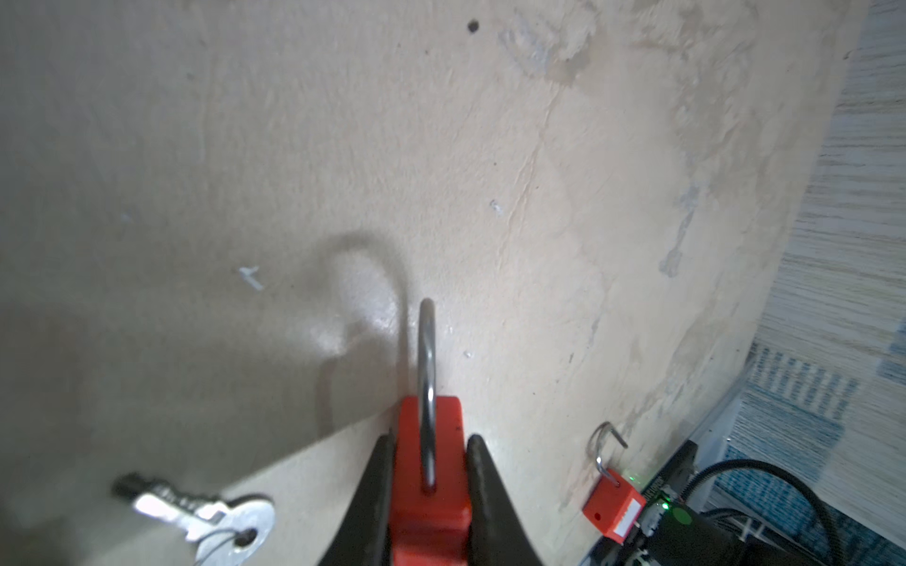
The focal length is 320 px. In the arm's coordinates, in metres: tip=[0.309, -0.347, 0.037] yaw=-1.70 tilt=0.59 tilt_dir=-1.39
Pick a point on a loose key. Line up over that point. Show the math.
Loose key: at (216, 514)
Where the gripper would land: (398, 411)
Offset right in the picture ≈ -0.055 m
Offset up in the picture ≈ -0.007 m
Picture right, in the arm's axes = (cos(yaw), sin(yaw)) = (cos(-1.70), sin(-1.70)) = (-0.129, -0.992)
Picture up, in the arm's axes = (-sin(yaw), cos(yaw)) = (0.992, -0.129)
Move = offset right × picture right + offset up × picture up = -0.055 × (-0.129, -0.992) + (-0.007) × (0.992, -0.129) = (0.000, 0.055) m
New position = tip + move = (0.309, -0.347) + (0.000, 0.055) = (0.309, -0.292) m
Length of the move = √(0.000² + 0.055²) = 0.055 m
Lined up before moving (within 0.02 m)? 0.055 ≥ 0.02, so no
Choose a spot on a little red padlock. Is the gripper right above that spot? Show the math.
Little red padlock: at (427, 470)
Where the gripper would land: (398, 411)
Offset right in the picture ≈ -0.010 m (measured parallel to the ground, though from here the point appears right of the landing spot)
Offset up in the picture ≈ 0.014 m (measured parallel to the ground, though from here the point appears below the landing spot)
Picture right, in the arm's axes = (cos(yaw), sin(yaw)) = (cos(-1.70), sin(-1.70)) = (-0.129, -0.992)
Picture up, in the arm's axes = (-sin(yaw), cos(yaw)) = (0.992, -0.129)
Move = offset right × picture right + offset up × picture up = -0.010 × (-0.129, -0.992) + 0.014 × (0.992, -0.129) = (0.015, 0.008) m
New position = tip + move = (0.309, -0.347) + (0.015, 0.008) = (0.324, -0.339) m
Length of the move = √(0.015² + 0.008²) = 0.017 m
Lined up (within 0.02 m)? 0.017 < 0.02, so yes
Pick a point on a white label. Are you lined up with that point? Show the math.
White label: at (629, 515)
Where the gripper would land: (398, 411)
Offset right in the picture ≈ 0.184 m
Offset up in the picture ≈ -0.162 m
Picture right, in the arm's axes = (cos(yaw), sin(yaw)) = (cos(-1.70), sin(-1.70)) = (-0.129, -0.992)
Picture up, in the arm's axes = (-sin(yaw), cos(yaw)) = (0.992, -0.129)
Move = offset right × picture right + offset up × picture up = 0.184 × (-0.129, -0.992) + (-0.162) × (0.992, -0.129) = (-0.184, -0.162) m
New position = tip + move = (0.309, -0.347) + (-0.184, -0.162) = (0.125, -0.509) m
Length of the move = √((-0.184)² + (-0.162)²) = 0.245 m
Lined up (within 0.02 m)? 0.245 ≥ 0.02, so no
